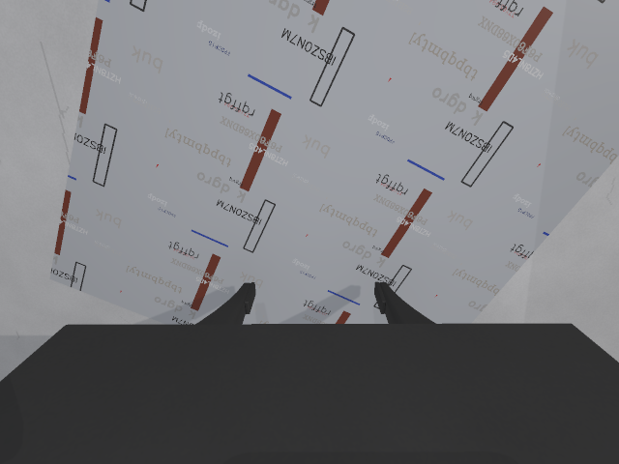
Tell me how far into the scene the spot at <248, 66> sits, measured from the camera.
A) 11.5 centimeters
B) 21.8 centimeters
A
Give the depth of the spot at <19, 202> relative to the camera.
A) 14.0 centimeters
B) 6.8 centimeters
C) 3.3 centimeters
A
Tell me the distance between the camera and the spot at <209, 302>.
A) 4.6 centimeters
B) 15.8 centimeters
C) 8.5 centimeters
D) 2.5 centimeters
B
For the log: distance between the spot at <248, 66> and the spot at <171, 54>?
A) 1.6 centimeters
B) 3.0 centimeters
B
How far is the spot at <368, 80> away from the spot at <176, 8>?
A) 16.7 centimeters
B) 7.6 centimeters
B
